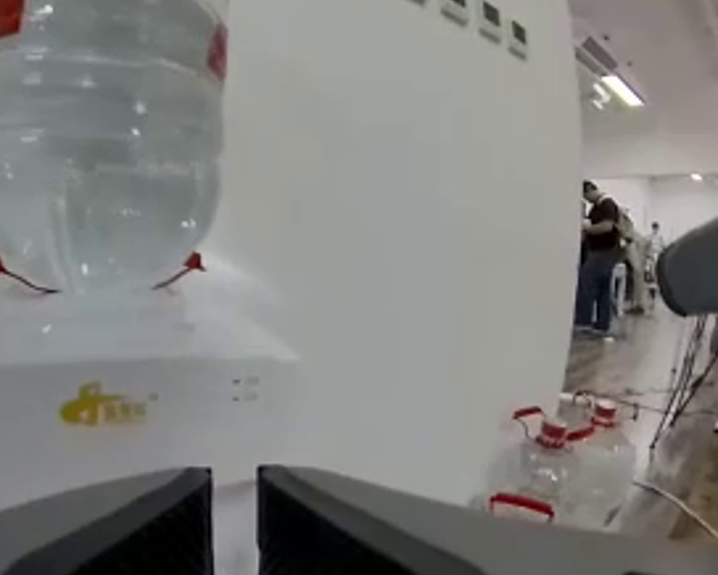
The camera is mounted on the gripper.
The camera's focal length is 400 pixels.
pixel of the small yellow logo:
93,407
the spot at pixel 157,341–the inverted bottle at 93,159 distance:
142 millimetres.
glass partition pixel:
No glass partition visible.
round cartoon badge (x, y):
Not visible.
